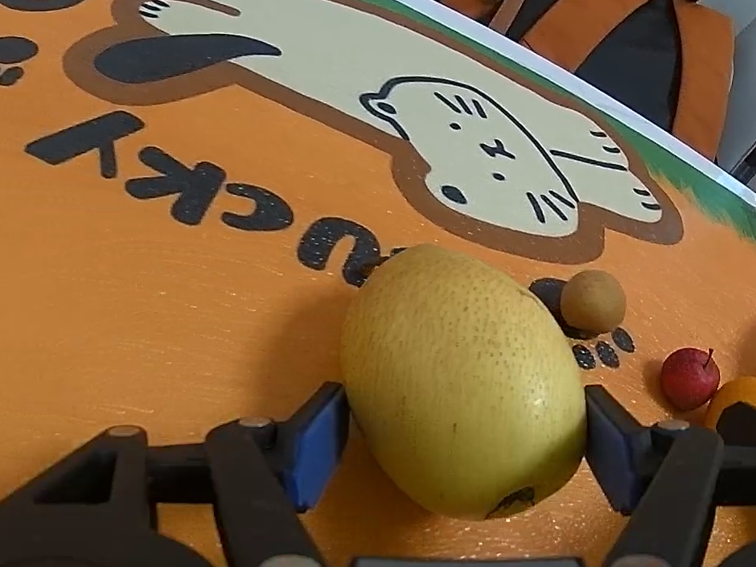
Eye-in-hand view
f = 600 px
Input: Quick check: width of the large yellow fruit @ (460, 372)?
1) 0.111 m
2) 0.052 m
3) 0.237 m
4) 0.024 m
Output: 2) 0.052 m
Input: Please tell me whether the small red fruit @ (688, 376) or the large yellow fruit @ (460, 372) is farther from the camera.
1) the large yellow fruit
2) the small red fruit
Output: 2) the small red fruit
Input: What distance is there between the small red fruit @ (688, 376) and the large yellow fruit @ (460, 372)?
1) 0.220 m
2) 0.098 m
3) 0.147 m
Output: 3) 0.147 m
